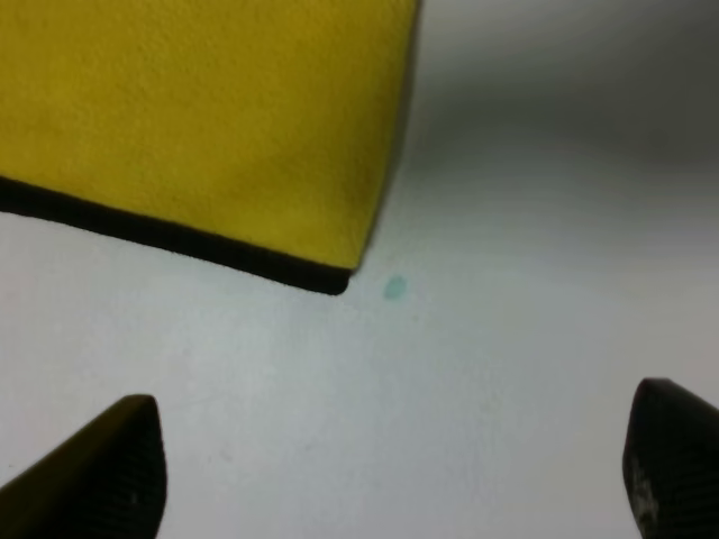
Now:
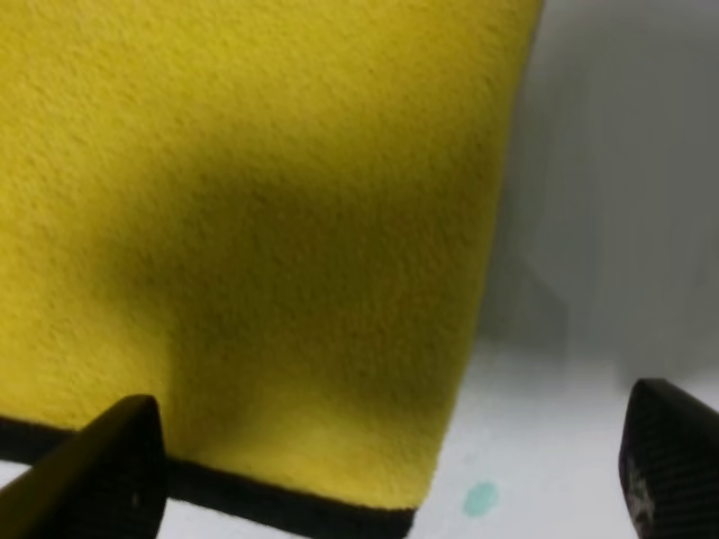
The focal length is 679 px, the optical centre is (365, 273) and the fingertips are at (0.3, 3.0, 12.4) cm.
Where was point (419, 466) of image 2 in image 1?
[350, 239]
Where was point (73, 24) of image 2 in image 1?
out of view
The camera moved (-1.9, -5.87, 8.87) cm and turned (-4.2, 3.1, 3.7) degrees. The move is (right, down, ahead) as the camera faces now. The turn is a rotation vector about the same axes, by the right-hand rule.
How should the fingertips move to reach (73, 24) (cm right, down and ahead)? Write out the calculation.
In image 1: out of view, so can't triangulate
Depth by eye ≈ 12.3 cm
Right of the camera = (x − centre x) × depth ÷ focal length = (73 − 365) × 12.3 ÷ 679 = -5.3 cm
Down from the camera = (y − centre y) × depth ÷ focal length = (24 − 273) × 12.3 ÷ 679 = -4.5 cm
Offset = (right, down, depth) − fingertips = (-5.3, -4.5, 12.3) − (0.3, 3.0, 12.4) = (-5.6, -7.5, -0.1) cm
Between the fingers? no
